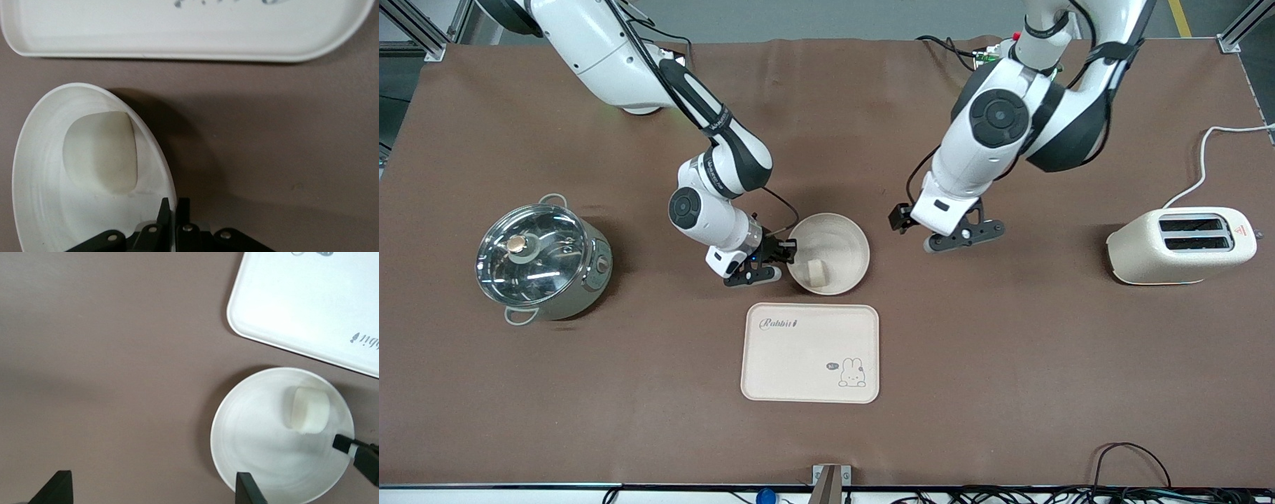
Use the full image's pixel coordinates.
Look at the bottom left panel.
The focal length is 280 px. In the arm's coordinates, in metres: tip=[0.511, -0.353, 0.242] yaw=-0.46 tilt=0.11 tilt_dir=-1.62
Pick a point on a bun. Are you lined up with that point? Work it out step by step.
Bun: at (309, 409)
Going straight down, the gripper lands at: (156, 394)
Error right in the picture ≈ 0.210 m
Error up in the picture ≈ -0.018 m
Picture right, in the arm's axes = (cos(yaw), sin(yaw)) = (cos(-0.46), sin(-0.46)) = (0.896, -0.444)
Picture up, in the arm's axes = (-sin(yaw), cos(yaw)) = (0.444, 0.896)
Move = error right × picture right + error up × picture up = 0.210 × (0.896, -0.444) + (-0.018) × (0.444, 0.896) = (0.180, -0.109) m
New position = tip + move = (0.511, -0.353) + (0.180, -0.109) = (0.691, -0.462) m
Length of the move = √(0.180² + (-0.109)²) = 0.210 m
Lined up (within 0.02 m)? 0.210 ≥ 0.02, so no
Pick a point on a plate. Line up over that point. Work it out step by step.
Plate: at (262, 438)
Going straight down, the gripper lands at: (156, 394)
Error right in the picture ≈ 0.159 m
Error up in the picture ≈ -0.074 m
Picture right, in the arm's axes = (cos(yaw), sin(yaw)) = (cos(-0.46), sin(-0.46)) = (0.896, -0.444)
Picture up, in the arm's axes = (-sin(yaw), cos(yaw)) = (0.444, 0.896)
Move = error right × picture right + error up × picture up = 0.159 × (0.896, -0.444) + (-0.074) × (0.444, 0.896) = (0.110, -0.137) m
New position = tip + move = (0.511, -0.353) + (0.110, -0.137) = (0.621, -0.490) m
Length of the move = √(0.110² + (-0.137)²) = 0.176 m
Lined up to begin with (within 0.02 m)? 0.176 ≥ 0.02, so no
